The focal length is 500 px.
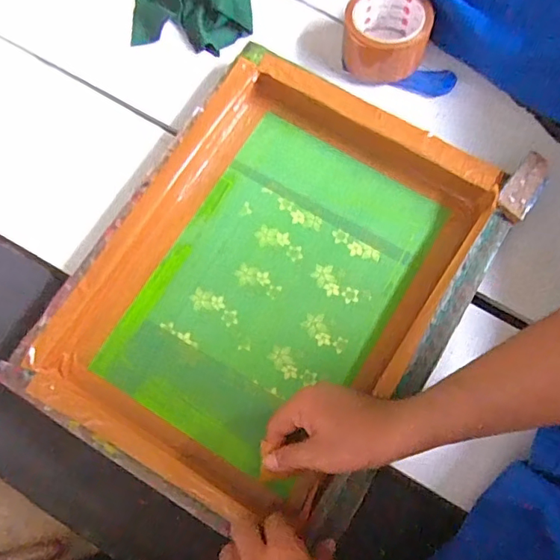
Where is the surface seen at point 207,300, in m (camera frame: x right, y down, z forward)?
(-0.079, 0.023, 0.539)

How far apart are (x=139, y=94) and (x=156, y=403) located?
0.363 metres

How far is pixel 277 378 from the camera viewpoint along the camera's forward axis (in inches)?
20.30

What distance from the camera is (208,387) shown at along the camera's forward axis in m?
0.515

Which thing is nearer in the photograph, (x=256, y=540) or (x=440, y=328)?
(x=256, y=540)

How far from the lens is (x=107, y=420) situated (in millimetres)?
477

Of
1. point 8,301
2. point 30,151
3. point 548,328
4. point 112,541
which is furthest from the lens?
point 30,151

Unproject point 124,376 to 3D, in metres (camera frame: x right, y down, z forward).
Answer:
(-0.163, 0.102, 0.516)

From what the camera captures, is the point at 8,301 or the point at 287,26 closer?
the point at 8,301

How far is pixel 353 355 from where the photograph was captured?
52.0cm

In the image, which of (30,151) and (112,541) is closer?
(112,541)

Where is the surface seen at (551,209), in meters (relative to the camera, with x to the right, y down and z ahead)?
(0.316, -0.081, 0.585)

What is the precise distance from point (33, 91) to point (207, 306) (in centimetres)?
33.7

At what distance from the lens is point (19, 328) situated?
0.535m

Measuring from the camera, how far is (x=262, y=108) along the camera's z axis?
1.938ft

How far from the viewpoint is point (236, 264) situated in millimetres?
551

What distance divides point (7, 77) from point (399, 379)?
1.879 ft

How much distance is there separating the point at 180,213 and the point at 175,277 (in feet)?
0.251

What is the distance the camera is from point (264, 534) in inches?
15.30

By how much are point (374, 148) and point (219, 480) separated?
15.37 inches

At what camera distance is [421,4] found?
0.577 meters

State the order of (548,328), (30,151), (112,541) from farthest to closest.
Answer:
(30,151)
(112,541)
(548,328)

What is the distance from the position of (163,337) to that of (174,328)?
0.049 feet
